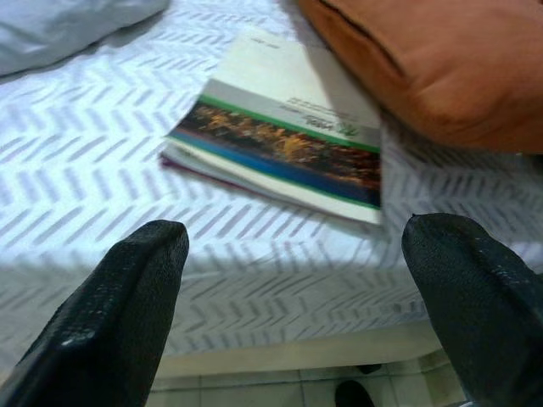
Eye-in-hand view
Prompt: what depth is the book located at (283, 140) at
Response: approx. 34.1 centimeters

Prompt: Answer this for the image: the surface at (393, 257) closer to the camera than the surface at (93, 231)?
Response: no

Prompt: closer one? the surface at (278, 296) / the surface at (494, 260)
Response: the surface at (494, 260)

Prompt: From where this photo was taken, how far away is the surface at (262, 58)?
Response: approx. 43.0 centimeters

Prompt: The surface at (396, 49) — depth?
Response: approx. 29.7 centimeters

